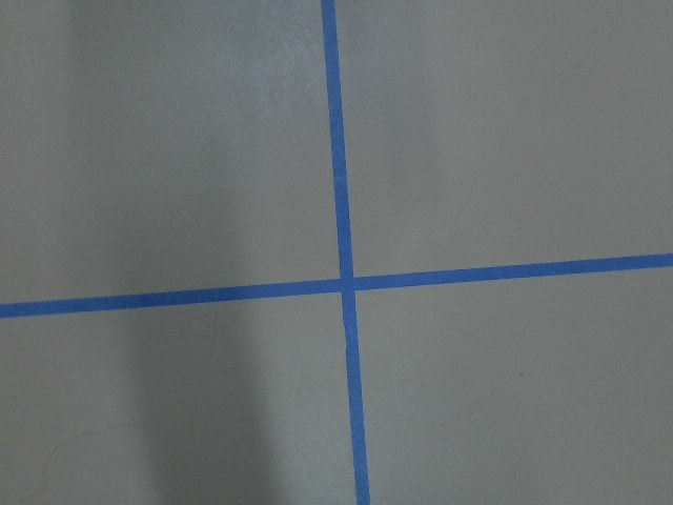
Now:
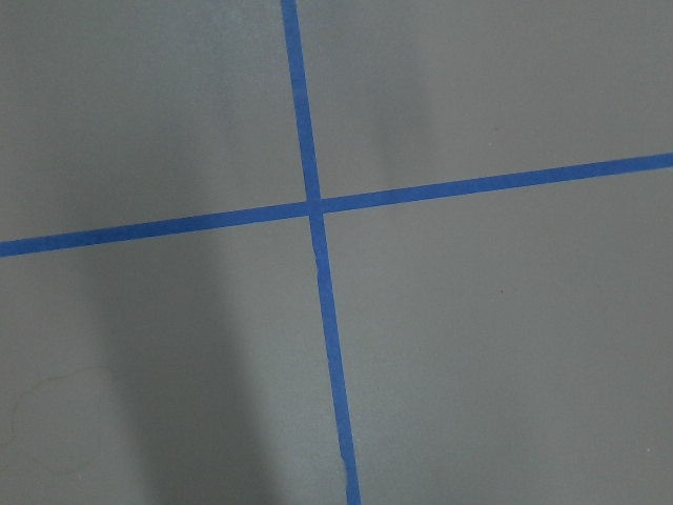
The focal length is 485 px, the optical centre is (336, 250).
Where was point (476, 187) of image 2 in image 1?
[500, 274]
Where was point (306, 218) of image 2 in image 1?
[339, 294]
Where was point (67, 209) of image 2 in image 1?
[117, 274]
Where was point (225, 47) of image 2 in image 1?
[275, 135]
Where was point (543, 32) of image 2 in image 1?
[566, 135]
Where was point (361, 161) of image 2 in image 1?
[393, 244]
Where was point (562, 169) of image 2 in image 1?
[580, 262]
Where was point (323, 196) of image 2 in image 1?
[356, 274]
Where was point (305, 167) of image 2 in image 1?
[341, 247]
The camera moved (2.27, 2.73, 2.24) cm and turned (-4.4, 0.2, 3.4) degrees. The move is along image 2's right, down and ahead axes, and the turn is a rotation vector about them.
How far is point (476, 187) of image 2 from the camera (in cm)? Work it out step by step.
Same point in image 1: (500, 274)
Lens distortion: small
With the camera's turn undone = (500, 274) rotated by (4.4, -0.2, -3.4) degrees = (498, 227)
Shift in y = 227 - 187 = 40 px
Pixels from centre = 227 - 250 = -23 px
Depth = (focal length · move down - pixels from centre · move ahead) / shift = (485 · 2.73 - (-23) · 2.24) / 40 = (1324.05 - (-51.52)) / 40 = 1375.57 / 40 = 34.4 cm
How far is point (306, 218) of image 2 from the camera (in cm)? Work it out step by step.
Same point in image 1: (339, 294)
Lens distortion: small
With the camera's turn undone = (339, 294) rotated by (4.4, -0.2, -3.4) degrees = (339, 256)
Shift in y = 256 - 218 = 38 px
Pixels from centre = 256 - 250 = 6 px
Depth = (focal length · move down - pixels from centre · move ahead) / shift = (485 · 2.73 - 6 · 2.24) / 38 = (1324.05 - 13.44) / 38 = 1310.61 / 38 = 34.5 cm
